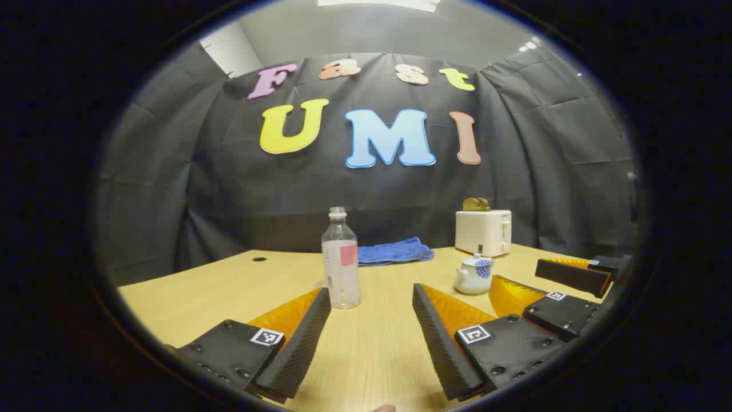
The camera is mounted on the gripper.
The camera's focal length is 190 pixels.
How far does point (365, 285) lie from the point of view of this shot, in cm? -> about 39.3 cm
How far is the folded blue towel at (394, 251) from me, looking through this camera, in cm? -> about 60.9 cm
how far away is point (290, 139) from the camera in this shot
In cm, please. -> about 73.4 cm
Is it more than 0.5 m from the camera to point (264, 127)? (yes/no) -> yes
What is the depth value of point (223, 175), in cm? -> about 72.9 cm
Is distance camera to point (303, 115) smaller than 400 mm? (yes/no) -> no
